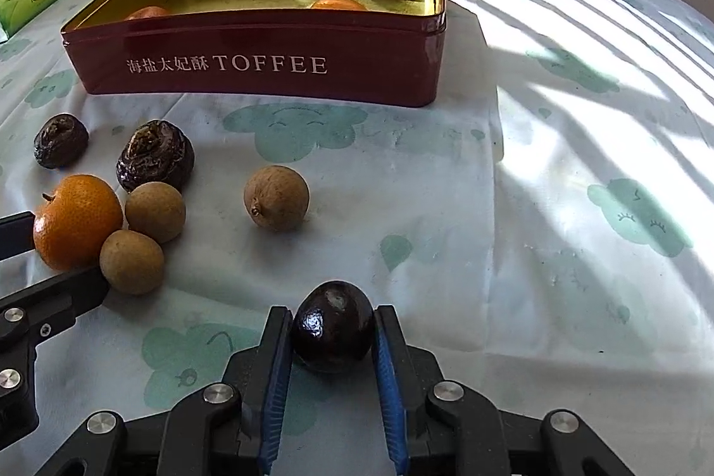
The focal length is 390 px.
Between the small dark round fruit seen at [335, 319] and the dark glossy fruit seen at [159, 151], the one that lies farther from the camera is the dark glossy fruit.
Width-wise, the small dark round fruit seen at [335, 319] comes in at 2.7 cm.
